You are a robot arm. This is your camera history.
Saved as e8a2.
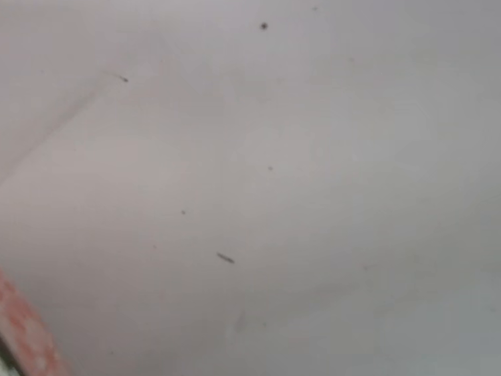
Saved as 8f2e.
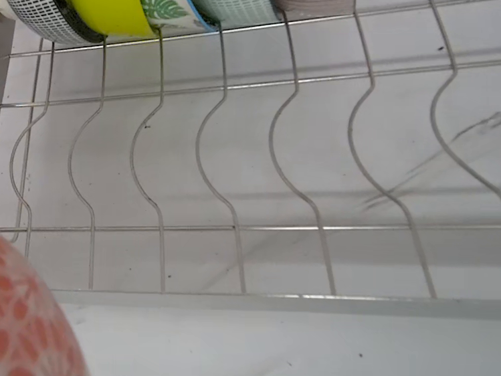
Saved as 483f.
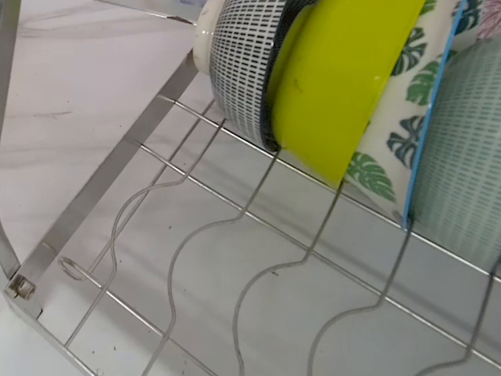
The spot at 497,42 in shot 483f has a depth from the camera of 24.7 cm.
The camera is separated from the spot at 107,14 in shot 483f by 38.8 cm.
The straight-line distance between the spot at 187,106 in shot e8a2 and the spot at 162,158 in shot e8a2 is 1.3 cm.
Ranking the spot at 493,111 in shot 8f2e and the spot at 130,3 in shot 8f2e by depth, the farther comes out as the spot at 493,111 in shot 8f2e.
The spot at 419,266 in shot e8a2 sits 11.7 cm from the camera.
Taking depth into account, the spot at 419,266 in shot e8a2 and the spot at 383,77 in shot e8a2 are 3.8 cm apart.
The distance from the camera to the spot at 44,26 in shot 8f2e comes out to 24.4 cm.
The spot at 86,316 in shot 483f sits 25.8 cm from the camera.
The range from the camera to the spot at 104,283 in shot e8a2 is 11.1 cm.
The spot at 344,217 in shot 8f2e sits 29.2 cm from the camera.
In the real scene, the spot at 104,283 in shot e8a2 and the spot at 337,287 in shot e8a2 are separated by 5.3 cm, point to point.
